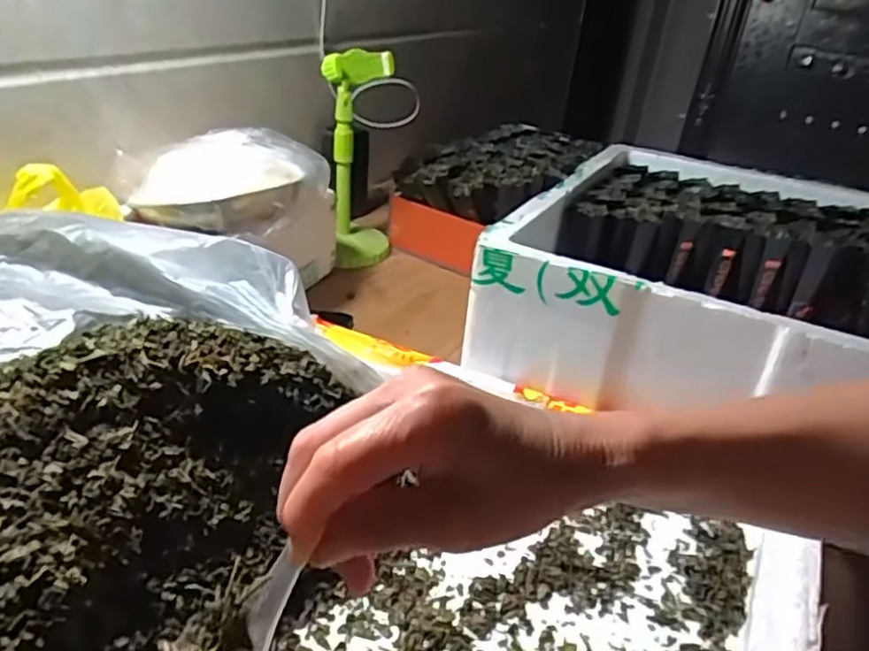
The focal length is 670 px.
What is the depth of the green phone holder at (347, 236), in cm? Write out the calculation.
Edges: (357, 48), (357, 268)
Real span ~ 27.5 cm
Span in the image = 268 - 48 = 220 px
Distance from the camera = focal length * real span / span in the image = 670 * 27.5 / 220 = 83.8 cm
